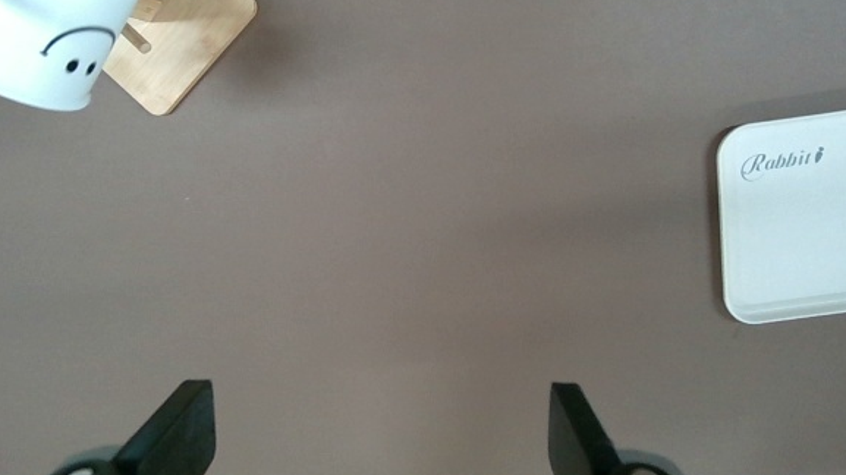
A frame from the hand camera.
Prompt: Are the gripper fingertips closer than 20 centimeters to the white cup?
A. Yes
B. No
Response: B.

